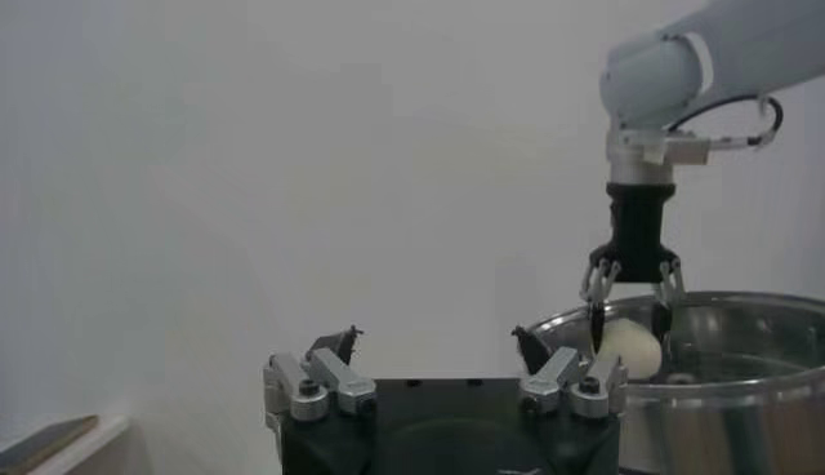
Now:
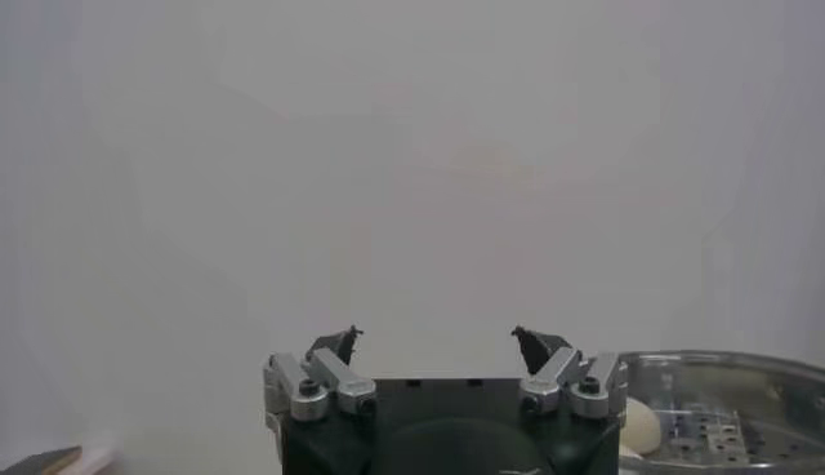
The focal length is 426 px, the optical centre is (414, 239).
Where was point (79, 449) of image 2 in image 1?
[94, 418]
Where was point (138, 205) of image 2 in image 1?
[132, 176]
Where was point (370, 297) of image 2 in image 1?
[370, 258]
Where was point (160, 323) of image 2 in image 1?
[163, 293]
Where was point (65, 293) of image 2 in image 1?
[65, 267]
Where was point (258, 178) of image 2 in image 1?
[252, 143]
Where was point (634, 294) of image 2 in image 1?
hidden
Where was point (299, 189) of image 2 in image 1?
[294, 152]
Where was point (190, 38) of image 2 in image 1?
out of view
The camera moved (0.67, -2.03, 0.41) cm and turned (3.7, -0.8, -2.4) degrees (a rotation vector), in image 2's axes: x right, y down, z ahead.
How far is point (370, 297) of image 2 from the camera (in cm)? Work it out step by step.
In image 1: (370, 258)
Lens distortion: small
Without the rotation = (370, 258) rotated by (-3.7, 0.8, 2.4) degrees = (374, 284)
Shift in y = 284 − 297 = -13 px
Pixels from centre = 284 − 239 = 45 px
Depth = (focal length × move down − pixels from centre × move ahead) ÷ shift = (426 × (-2.03) − 45 × 0.41) ÷ (-13) = (-864.78 − 18.45) ÷ (-13) = -883.23 ÷ (-13) = 67.9 cm
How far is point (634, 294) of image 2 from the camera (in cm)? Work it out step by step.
In image 1: hidden, so can't triangulate
Estimated depth ≈ 70.2 cm
